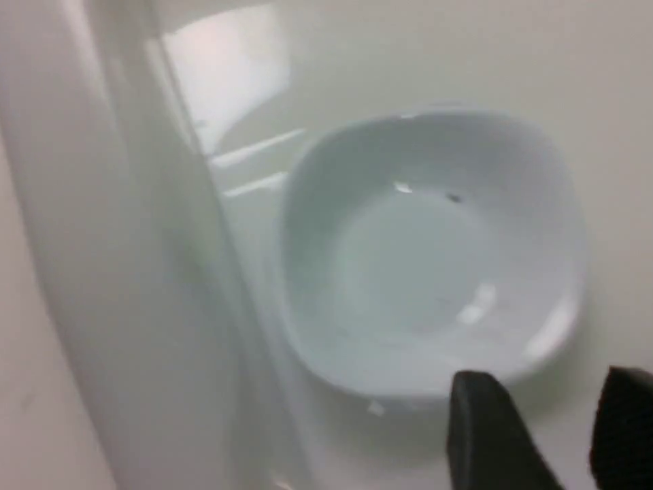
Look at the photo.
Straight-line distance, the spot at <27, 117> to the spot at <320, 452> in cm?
21.0 centimeters
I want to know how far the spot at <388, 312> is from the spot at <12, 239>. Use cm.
17.6 centimeters
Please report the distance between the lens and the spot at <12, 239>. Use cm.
28.5 centimeters
